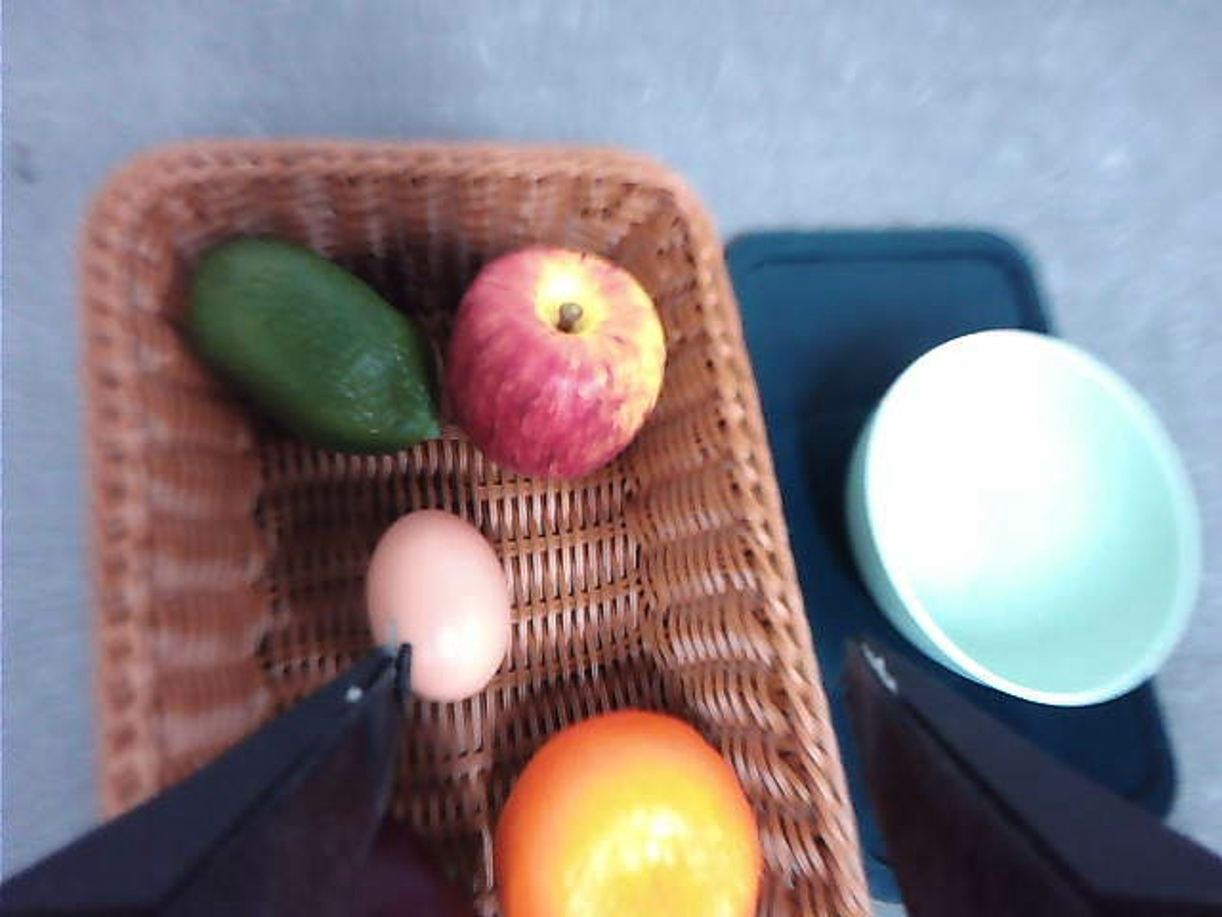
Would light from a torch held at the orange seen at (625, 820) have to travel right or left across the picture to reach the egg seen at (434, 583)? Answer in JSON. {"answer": "left"}
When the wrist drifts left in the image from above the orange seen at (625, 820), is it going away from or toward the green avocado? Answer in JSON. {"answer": "toward"}
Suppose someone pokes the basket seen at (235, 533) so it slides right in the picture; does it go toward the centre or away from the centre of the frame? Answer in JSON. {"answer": "toward the centre"}
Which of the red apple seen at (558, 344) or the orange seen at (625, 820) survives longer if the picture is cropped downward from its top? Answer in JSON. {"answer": "the orange"}
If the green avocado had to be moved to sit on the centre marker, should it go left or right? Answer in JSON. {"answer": "right"}
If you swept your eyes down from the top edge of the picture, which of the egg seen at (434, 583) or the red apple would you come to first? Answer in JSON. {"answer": "the red apple"}
